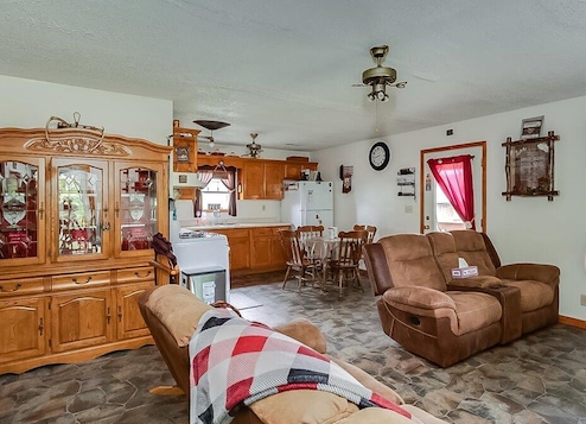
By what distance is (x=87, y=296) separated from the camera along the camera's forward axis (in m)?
3.17

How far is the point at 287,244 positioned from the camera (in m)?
6.51

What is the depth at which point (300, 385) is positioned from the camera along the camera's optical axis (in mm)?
912

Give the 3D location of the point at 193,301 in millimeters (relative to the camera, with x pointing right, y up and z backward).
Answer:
(-482, -429, -1752)

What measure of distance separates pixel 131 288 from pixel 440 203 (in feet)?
14.7

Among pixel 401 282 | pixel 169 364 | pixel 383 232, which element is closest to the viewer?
pixel 169 364

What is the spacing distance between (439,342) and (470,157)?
2.98 meters

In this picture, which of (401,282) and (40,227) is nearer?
(40,227)

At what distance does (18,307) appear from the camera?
9.47 feet

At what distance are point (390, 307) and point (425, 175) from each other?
2.93 m

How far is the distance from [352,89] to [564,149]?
8.39ft

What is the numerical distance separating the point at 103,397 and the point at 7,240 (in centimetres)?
155

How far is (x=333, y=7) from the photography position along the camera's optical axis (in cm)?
205

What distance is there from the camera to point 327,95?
386 centimetres

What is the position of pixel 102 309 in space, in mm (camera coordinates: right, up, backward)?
(-1736, -882, -3255)

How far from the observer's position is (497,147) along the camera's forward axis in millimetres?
4807

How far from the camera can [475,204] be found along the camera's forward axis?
5.11 metres

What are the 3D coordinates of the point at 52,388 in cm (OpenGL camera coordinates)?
(-182, -134, -271)

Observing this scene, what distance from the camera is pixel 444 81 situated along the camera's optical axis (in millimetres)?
3429

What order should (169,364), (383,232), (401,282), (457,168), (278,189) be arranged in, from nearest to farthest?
(169,364) → (401,282) → (457,168) → (383,232) → (278,189)

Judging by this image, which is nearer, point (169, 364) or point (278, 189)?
point (169, 364)

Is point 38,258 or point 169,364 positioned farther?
point 38,258

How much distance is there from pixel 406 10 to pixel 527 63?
5.07 ft
